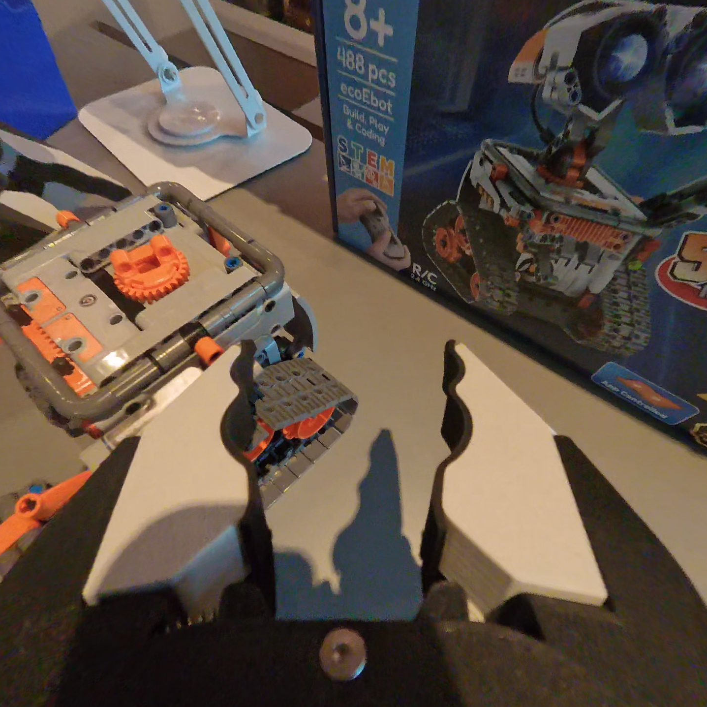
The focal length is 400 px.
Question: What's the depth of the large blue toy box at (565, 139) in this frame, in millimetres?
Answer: Maybe 178 mm.

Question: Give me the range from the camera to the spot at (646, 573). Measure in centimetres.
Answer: The depth is 6.1 cm.

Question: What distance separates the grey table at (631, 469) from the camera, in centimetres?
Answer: Close to 23.3 cm.

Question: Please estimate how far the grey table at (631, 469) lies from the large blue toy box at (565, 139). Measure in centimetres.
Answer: 18.5 cm or so.

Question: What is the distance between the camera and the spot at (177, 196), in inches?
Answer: 7.4 in from the camera.

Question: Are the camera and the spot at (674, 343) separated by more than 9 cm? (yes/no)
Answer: yes

